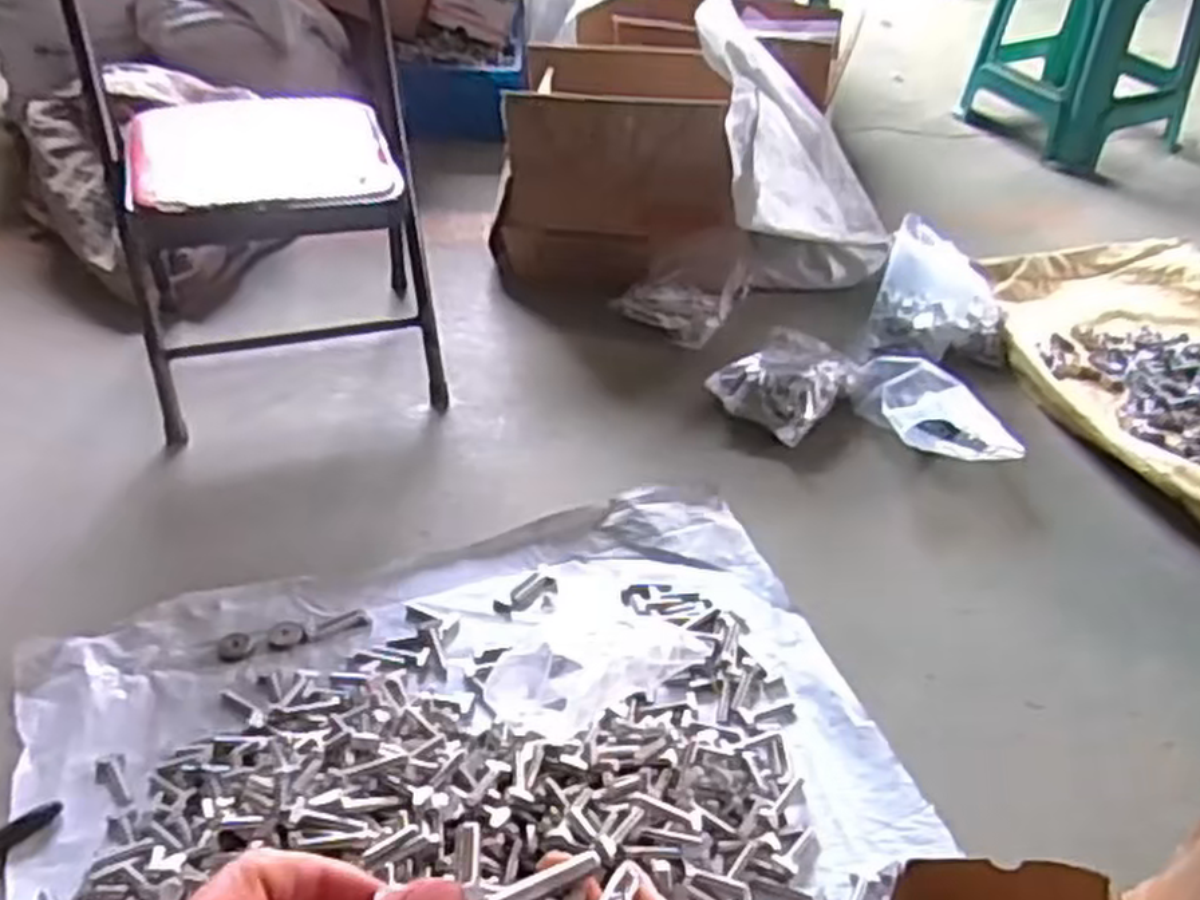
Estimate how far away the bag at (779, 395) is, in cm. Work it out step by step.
Opposite edges: (819, 339), (742, 420)
Actual span ≈ 14.1 cm
Span in pixels = √((819 − 742)² + (420 − 339)²) = 112 px
Focal length ≈ 1000 px
Distance from the camera = focal length × actual span / span in pixels = 1000 × 14.1 / 112 = 125.9 cm
